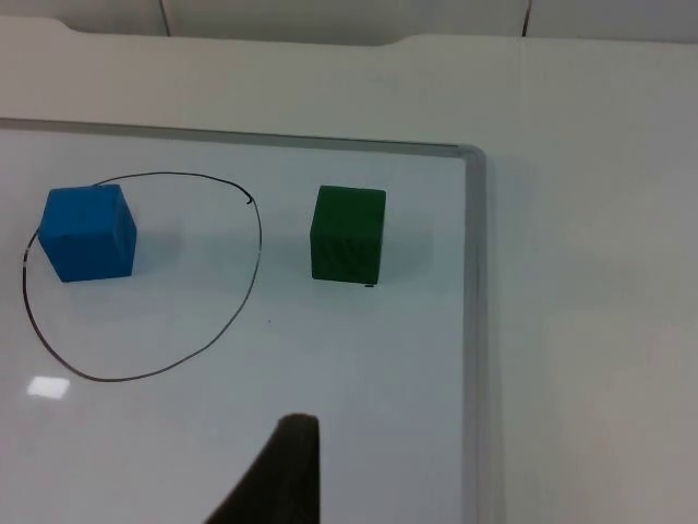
Question: I want to know how far the spot at column 449, row 337 is from the camera.
(1) 74 cm
(2) 45 cm
Answer: 2

Question: Please report the distance between the lens and the spot at column 283, row 389.
(1) 43 cm
(2) 86 cm
(3) 61 cm
(4) 122 cm
Answer: 1

Question: Which is nearer to us in this shot, the spot at column 359, row 122 or the spot at column 657, row 215?
(1) the spot at column 657, row 215
(2) the spot at column 359, row 122
Answer: 1

Question: Of the spot at column 179, row 73 and the spot at column 406, row 427, which has the smaller depth?
(1) the spot at column 406, row 427
(2) the spot at column 179, row 73
Answer: 1

